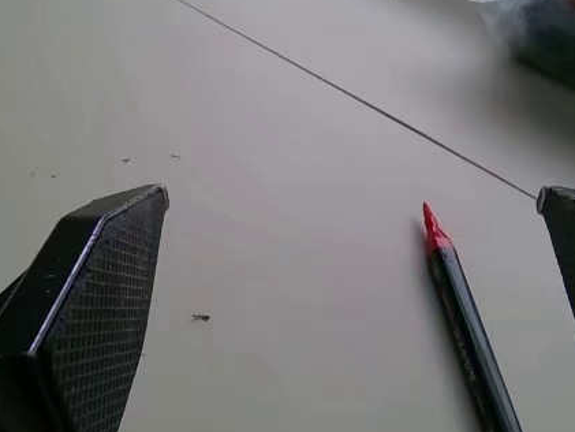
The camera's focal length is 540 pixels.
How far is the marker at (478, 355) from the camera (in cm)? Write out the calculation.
Physical size ≈ 1.1 cm
Opposite edges: (459, 362), (492, 351)
Size in pixels = sqrt((492 - 459)^2 + (362 - 351)^2) = 35 px
Distance = focal length * physical size / size in pixels = 540 * 1.1 / 35 = 17.0 cm
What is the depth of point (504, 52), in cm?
34.9
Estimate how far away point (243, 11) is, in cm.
35.5
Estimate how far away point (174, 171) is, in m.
0.24
